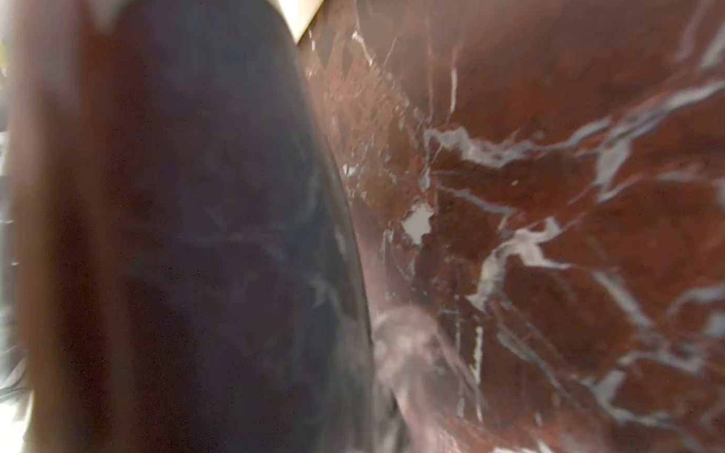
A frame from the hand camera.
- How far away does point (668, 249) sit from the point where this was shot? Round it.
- 0.08 m
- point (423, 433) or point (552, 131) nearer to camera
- point (552, 131)
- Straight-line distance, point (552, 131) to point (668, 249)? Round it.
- 0.04 m
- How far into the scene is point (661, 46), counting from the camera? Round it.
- 0.07 m
